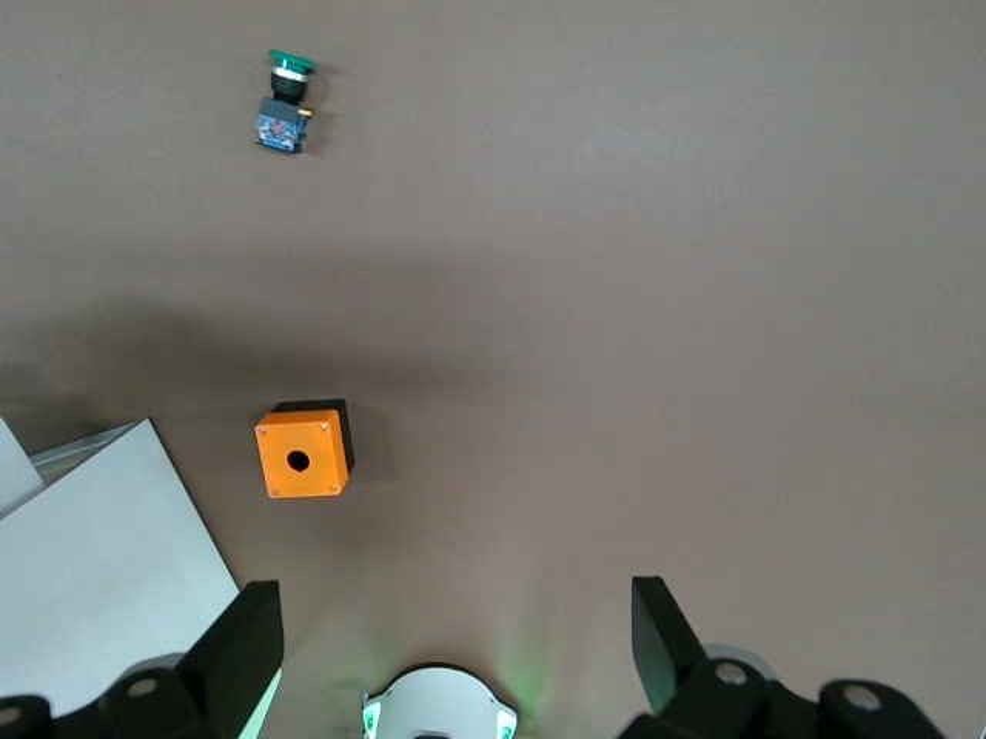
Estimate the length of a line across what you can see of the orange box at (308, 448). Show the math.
Actual size ≈ 8.9 cm
Endpoints: (259, 452), (351, 445)
Size in pixels = √((351 - 259)² + (452 - 445)²) = 92 px
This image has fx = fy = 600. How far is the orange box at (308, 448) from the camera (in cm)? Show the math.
Depth = focal length × actual size / size in pixels = 600 × 8.9 / 92 = 58.0 cm
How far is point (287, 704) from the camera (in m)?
0.752
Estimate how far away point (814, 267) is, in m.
0.570
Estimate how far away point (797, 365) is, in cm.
60.1
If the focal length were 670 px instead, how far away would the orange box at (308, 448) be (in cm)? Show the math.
Depth = focal length × actual size / size in pixels = 670 × 8.9 / 92 = 64.8 cm
